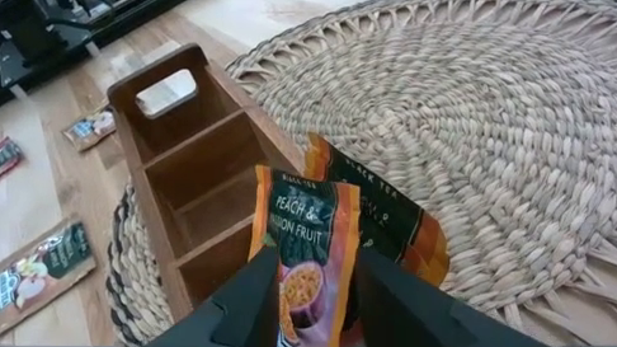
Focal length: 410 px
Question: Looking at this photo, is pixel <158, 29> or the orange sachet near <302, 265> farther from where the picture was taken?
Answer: pixel <158, 29>

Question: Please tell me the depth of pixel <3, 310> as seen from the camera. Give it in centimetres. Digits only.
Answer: 23.8

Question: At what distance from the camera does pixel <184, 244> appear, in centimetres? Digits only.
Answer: 21.4

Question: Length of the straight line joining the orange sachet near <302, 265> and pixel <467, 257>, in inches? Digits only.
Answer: 3.7

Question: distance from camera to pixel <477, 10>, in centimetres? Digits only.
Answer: 33.2

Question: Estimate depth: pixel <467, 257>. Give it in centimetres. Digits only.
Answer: 18.6

